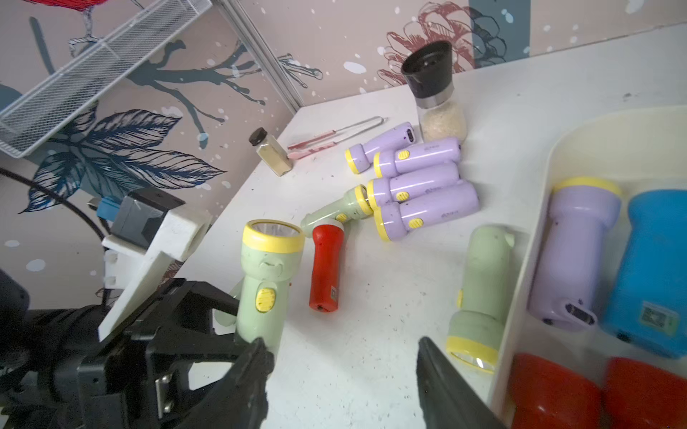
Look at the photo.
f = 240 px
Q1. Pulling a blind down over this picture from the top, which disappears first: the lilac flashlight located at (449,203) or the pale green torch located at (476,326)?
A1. The lilac flashlight.

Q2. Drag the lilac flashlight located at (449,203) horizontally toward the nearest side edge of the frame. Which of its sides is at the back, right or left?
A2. Left.

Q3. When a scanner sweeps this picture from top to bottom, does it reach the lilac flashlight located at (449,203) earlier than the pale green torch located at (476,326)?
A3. Yes.

